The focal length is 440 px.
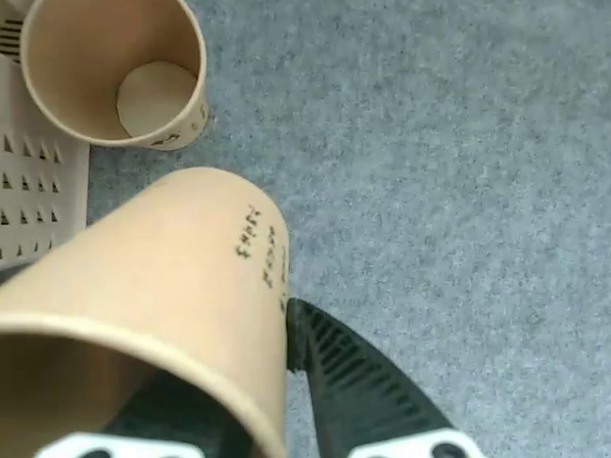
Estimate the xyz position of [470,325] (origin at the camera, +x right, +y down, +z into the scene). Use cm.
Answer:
(10.7, 6.3, 28.4)

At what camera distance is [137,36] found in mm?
235

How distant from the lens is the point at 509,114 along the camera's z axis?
0.934 feet

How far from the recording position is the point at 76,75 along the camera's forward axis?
0.215 metres

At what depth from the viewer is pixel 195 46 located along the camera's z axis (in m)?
0.223

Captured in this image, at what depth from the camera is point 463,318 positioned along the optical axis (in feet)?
0.930

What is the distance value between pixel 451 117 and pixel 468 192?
4.9 cm

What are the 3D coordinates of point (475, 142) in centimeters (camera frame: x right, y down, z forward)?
(11.0, -5.6, 28.3)

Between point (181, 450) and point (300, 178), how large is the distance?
213mm

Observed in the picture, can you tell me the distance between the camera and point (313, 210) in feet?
0.913

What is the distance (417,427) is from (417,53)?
25.4cm

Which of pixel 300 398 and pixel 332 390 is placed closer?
pixel 332 390

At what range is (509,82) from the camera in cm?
28.5

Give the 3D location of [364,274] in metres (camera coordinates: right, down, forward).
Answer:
(0.038, 0.029, 0.280)

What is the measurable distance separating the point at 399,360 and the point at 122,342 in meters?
0.238

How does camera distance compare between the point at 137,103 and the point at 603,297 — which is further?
the point at 603,297

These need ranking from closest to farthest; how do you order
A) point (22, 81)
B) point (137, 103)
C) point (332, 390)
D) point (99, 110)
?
point (332, 390) < point (22, 81) < point (99, 110) < point (137, 103)

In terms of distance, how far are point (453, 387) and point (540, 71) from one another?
0.700ft

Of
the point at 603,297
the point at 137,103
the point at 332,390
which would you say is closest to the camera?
the point at 332,390

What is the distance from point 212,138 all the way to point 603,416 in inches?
12.38

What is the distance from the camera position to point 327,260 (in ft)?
0.916

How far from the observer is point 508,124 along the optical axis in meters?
0.285
